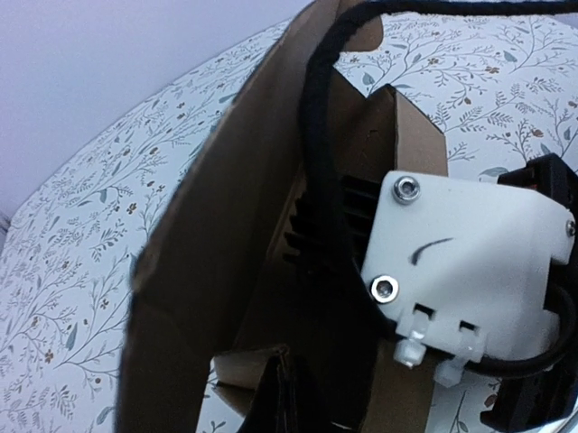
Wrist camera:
If I'm looking through this camera, how far away is the point at (111, 400)? Tell me briefly. I'd say 20.0 centimetres.
Depth to the point at (407, 216), please. Tell me briefly. The point at (407, 216) sits about 7.2 centimetres away.
Is it the point at (440, 319) or the point at (361, 71) that's farther from the camera? Tell me briefly. The point at (361, 71) is more distant.
Tell me the distance between the point at (369, 256) and the point at (407, 216). Tell me briefly. approx 1.4 centimetres
Compute the depth of the point at (433, 262) in camera coordinates. Tell me briefly. I'd say 6.6 centimetres.
